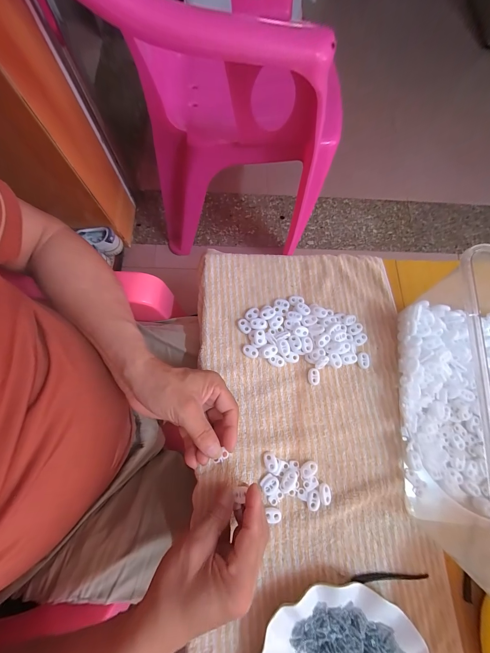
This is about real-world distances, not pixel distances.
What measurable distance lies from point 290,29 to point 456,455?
0.62m

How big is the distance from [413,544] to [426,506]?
4.8 cm

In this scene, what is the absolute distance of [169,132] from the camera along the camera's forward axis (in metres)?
0.57

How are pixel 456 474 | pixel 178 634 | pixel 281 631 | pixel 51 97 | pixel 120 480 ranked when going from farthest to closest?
pixel 51 97
pixel 120 480
pixel 456 474
pixel 281 631
pixel 178 634

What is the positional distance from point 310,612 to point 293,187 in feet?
3.60

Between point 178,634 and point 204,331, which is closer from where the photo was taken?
point 178,634

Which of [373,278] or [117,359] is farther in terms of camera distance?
[373,278]

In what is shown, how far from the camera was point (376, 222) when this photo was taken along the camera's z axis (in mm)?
1029

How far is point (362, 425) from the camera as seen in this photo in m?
0.32

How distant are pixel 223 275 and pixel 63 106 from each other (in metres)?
0.59

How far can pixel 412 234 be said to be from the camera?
3.358 ft

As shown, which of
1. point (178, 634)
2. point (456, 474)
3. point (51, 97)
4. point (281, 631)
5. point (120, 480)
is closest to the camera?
point (178, 634)

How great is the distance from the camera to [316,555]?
0.28 m

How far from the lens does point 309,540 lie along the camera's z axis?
0.29m

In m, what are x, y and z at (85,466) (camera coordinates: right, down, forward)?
(-0.165, 0.145, 0.253)

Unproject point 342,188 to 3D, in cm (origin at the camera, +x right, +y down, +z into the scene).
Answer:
(47.2, -67.2, 118.9)

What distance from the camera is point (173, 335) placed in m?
0.38

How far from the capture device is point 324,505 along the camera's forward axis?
0.29 meters

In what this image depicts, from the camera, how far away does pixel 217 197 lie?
0.98 meters

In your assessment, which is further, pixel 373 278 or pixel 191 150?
pixel 191 150

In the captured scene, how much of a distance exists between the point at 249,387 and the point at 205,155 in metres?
0.55

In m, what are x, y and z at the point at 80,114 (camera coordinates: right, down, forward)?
(-0.404, -0.522, 0.602)

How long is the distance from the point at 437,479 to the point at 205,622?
29.3 cm
